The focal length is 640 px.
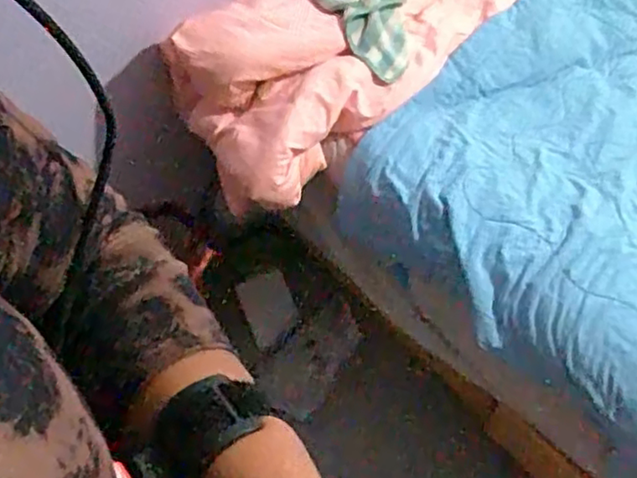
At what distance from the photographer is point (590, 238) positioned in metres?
0.948

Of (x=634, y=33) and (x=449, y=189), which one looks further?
(x=634, y=33)

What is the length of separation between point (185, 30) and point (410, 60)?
1.234ft

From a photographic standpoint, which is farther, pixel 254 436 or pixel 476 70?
pixel 476 70

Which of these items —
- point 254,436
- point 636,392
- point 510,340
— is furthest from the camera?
point 510,340

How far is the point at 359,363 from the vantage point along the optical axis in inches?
49.51

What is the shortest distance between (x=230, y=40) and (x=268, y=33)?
7.7cm

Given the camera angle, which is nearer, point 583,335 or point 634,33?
point 583,335

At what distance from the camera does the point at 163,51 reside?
1.045 metres

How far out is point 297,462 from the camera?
27.5 cm

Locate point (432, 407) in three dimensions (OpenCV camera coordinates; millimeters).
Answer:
(208, 297, 1203)

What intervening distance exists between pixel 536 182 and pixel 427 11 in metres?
0.378

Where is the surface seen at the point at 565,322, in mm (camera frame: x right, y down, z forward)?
(343, 112, 908)

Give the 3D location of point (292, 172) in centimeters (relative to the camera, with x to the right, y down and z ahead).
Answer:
(-4.0, -11.0, 102.2)

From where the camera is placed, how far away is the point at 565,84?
112.0cm

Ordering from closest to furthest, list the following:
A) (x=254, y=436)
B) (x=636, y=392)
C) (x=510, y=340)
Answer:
1. (x=254, y=436)
2. (x=636, y=392)
3. (x=510, y=340)

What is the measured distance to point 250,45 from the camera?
0.979 m

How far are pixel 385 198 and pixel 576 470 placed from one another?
1.689ft

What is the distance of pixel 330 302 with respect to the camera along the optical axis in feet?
4.129

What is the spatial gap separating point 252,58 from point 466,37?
1.383ft

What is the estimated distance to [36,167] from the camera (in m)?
0.294

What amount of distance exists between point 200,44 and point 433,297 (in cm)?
57.2

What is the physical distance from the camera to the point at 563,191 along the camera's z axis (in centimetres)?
99.8
